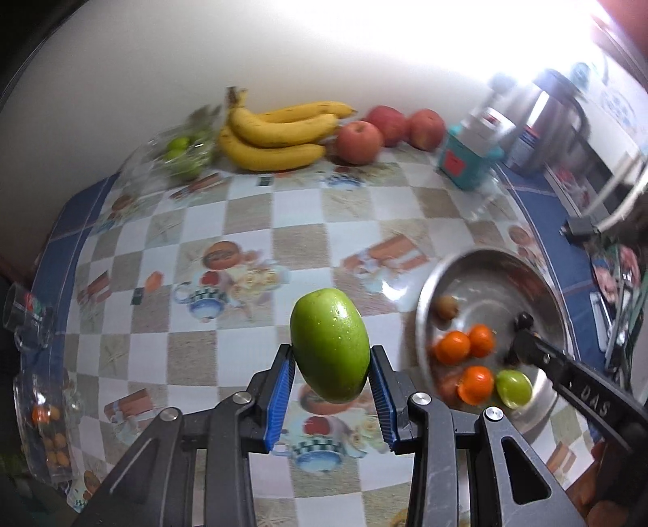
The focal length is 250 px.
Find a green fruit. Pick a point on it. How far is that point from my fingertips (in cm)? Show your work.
Where the fingertips would meet: at (327, 350), depth ≈ 13.1 cm
Green fruit: at (327, 326), depth ≈ 10.4 cm
Ahead = object depth - fingertip depth = 10.4 - 13.1 = -2.7 cm
Right of the fingertips ≈ 0.0 cm
Down from the fingertips ≈ -1.7 cm
Straight-line distance = √(ahead² + right² + down²) = √((-2.7)² + 0.0² + (-1.7)²) = 3.2 cm
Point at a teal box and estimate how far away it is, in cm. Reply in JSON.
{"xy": [466, 169], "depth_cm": 30.3}
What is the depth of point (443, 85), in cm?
31.7
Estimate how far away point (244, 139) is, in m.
0.315
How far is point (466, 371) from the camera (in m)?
0.211
